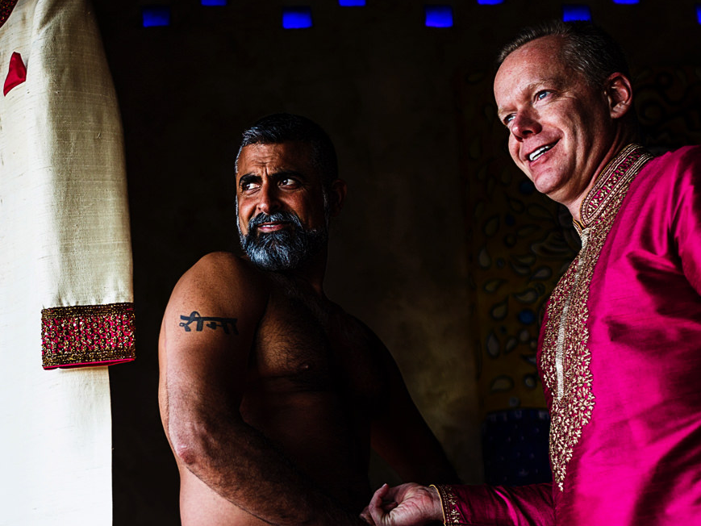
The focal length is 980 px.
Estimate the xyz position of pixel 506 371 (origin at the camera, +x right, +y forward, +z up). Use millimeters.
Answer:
(527, 3366, -370)

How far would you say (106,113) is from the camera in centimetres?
228

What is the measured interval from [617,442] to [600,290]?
0.25m

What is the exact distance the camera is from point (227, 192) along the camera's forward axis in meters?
3.42

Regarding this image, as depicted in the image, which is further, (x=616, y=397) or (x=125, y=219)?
(x=125, y=219)

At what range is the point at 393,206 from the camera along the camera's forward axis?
11.6ft

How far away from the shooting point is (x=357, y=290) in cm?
342

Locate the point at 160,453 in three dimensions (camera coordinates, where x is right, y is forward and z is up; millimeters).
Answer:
(-620, 3133, -625)

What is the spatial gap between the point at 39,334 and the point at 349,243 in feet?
4.92

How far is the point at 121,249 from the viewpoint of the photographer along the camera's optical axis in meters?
2.15

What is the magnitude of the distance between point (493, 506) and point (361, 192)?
175 centimetres

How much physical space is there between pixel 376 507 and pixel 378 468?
51.0 inches

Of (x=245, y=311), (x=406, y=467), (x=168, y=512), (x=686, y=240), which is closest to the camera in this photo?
(x=686, y=240)

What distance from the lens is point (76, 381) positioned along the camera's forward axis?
6.83 ft

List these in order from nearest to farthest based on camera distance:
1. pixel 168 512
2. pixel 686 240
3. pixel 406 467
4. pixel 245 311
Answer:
1. pixel 686 240
2. pixel 245 311
3. pixel 406 467
4. pixel 168 512

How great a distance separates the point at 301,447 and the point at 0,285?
2.77ft

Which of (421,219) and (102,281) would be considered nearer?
(102,281)

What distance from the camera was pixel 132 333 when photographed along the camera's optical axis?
6.79 feet

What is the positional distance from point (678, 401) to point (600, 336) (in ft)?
0.58

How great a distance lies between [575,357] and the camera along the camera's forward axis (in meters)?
1.64

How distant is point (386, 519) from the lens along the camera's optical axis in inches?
77.0

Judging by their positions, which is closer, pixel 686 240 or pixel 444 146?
pixel 686 240

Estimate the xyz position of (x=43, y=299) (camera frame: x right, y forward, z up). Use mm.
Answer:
(-675, 2096, -79)
